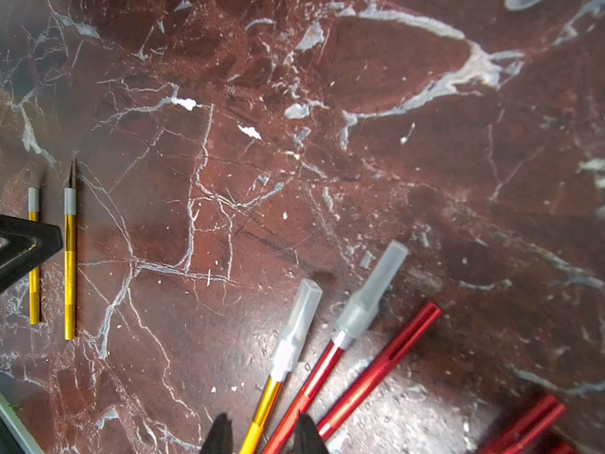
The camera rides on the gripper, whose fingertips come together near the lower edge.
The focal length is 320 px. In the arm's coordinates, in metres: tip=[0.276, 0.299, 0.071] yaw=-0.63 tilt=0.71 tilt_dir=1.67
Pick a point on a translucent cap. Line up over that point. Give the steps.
Translucent cap: pixel (291, 340)
Spot straight below the gripper: (322, 376)
Error right in the picture ≈ -0.014 m
Error up in the picture ≈ 0.014 m
Picture right, in the arm's axes = (cos(yaw), sin(yaw)) = (cos(-0.63), sin(-0.63)) = (0.808, -0.589)
Picture up, in the arm's axes = (-sin(yaw), cos(yaw)) = (0.589, 0.808)
Move = error right × picture right + error up × picture up = -0.014 × (0.808, -0.589) + 0.014 × (0.589, 0.808) = (-0.003, 0.020) m
New position = tip + move = (0.276, 0.299) + (-0.003, 0.020) = (0.273, 0.319) m
Length of the move = √((-0.003)² + 0.020²) = 0.02022 m
Already lined up (within 0.02 m)? 0.02022 ≥ 0.02, so no
